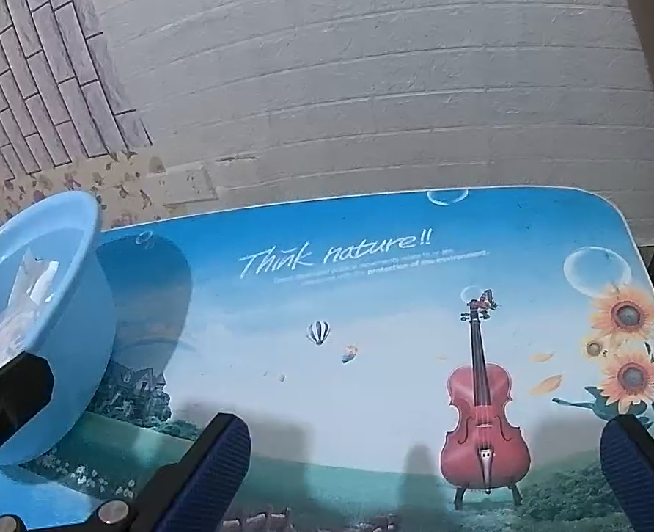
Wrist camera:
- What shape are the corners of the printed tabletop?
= The visible corner of the tabletop is rounded.
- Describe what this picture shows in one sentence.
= A gripper's dark fingers reach over a table printed with a blue sky, a red violin and sunflowers, with a light blue bin at the left and a white brick-patterned wall behind.
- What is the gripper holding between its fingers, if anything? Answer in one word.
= Nothing
- Is it the case that the desk at column 395, row 299 is closer to the camera than the surface at column 414, row 397? (Y/N)
= N
